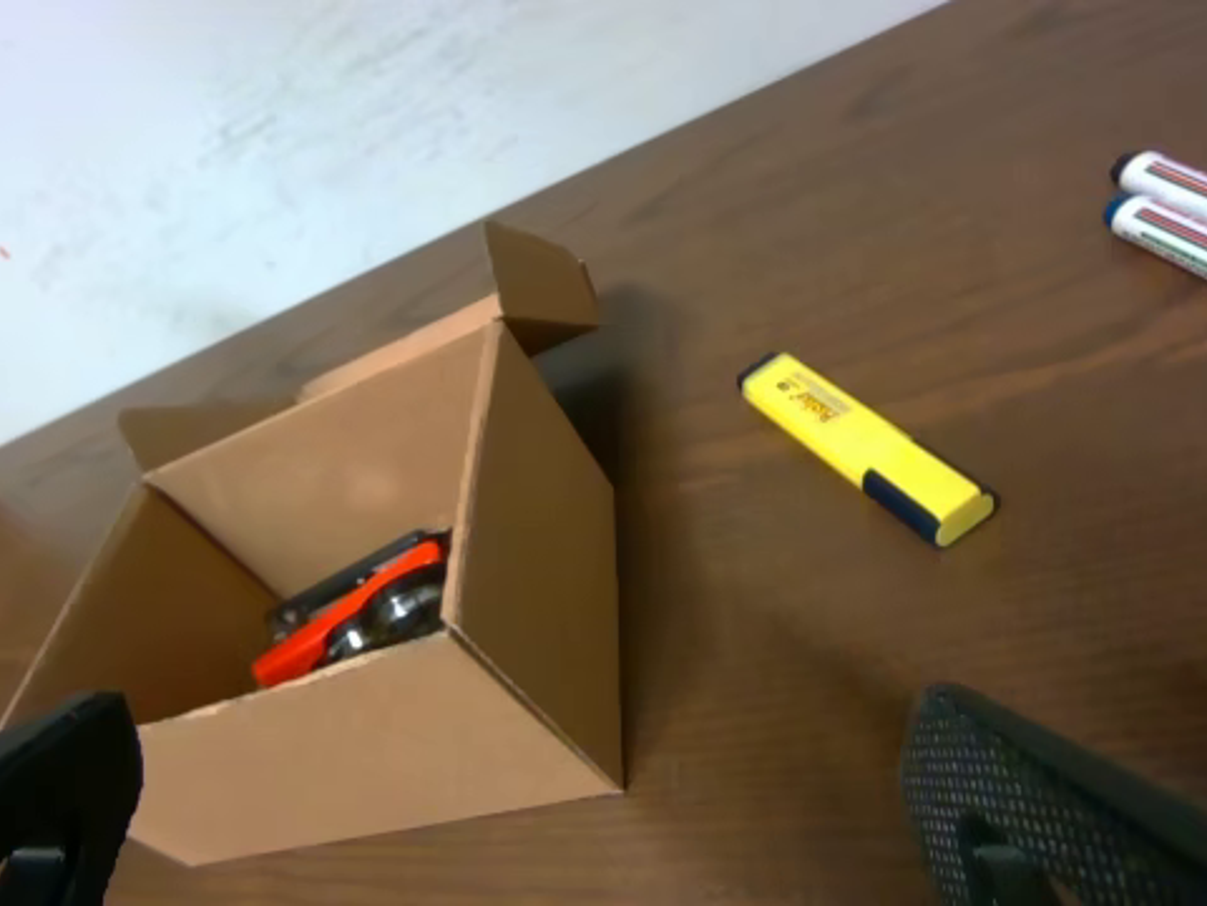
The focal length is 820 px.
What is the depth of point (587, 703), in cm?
25.3
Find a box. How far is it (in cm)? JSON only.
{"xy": [453, 728], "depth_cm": 23.1}
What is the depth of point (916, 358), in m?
0.314
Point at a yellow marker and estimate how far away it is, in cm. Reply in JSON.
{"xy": [911, 481], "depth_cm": 25.8}
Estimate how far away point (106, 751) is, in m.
0.090
